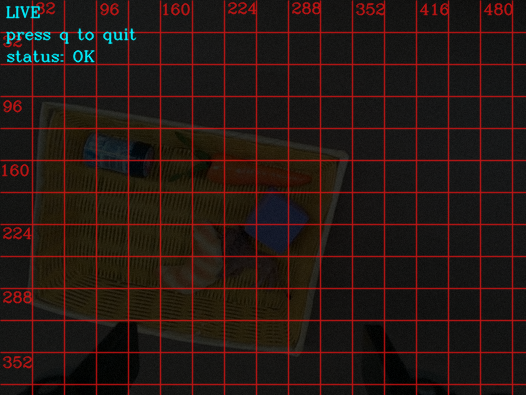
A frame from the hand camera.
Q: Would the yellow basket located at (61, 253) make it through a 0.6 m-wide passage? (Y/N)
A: Y
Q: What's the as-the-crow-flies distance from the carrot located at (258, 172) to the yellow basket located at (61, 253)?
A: About 0.311 m
